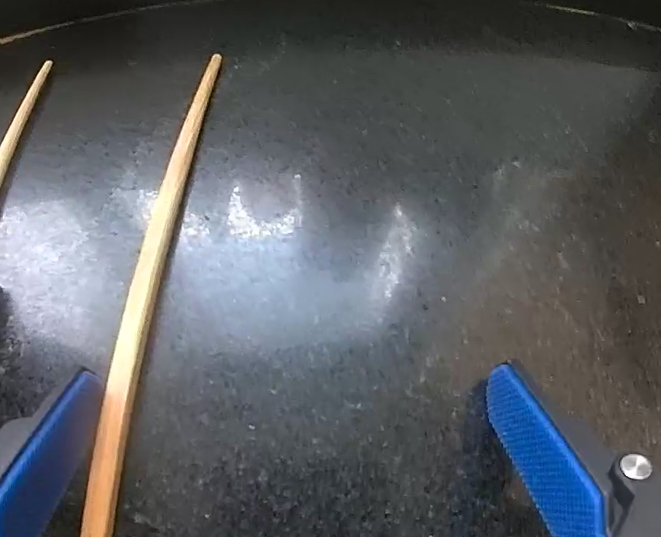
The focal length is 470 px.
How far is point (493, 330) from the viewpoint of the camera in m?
0.143

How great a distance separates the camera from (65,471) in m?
0.087

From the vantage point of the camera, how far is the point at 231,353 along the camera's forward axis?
0.430 ft

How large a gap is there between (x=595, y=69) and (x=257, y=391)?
0.244 m

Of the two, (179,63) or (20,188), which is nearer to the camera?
(20,188)

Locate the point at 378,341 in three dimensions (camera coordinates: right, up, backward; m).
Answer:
(0.014, -0.022, -0.138)

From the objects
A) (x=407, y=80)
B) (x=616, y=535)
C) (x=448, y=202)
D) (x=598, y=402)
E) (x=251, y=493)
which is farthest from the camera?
(x=407, y=80)

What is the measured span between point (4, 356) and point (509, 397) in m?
0.147

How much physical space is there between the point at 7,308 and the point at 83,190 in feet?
0.167

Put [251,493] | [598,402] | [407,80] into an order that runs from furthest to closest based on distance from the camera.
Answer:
[407,80] > [598,402] > [251,493]

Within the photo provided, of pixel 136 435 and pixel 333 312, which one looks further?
pixel 333 312

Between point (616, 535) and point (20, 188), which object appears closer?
point (616, 535)

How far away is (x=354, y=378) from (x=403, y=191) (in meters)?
0.070

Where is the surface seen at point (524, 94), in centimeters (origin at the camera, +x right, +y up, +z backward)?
(9.4, 8.1, -19.9)

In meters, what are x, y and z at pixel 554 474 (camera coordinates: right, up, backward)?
(0.047, -0.043, -0.082)

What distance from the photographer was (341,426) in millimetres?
124

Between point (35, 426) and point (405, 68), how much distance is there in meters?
0.197

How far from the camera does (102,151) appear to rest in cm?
16.0

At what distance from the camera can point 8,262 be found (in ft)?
0.442

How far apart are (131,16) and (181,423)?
0.675 ft

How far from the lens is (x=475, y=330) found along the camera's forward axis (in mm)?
142

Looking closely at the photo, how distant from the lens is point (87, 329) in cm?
12.8

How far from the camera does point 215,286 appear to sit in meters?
0.140
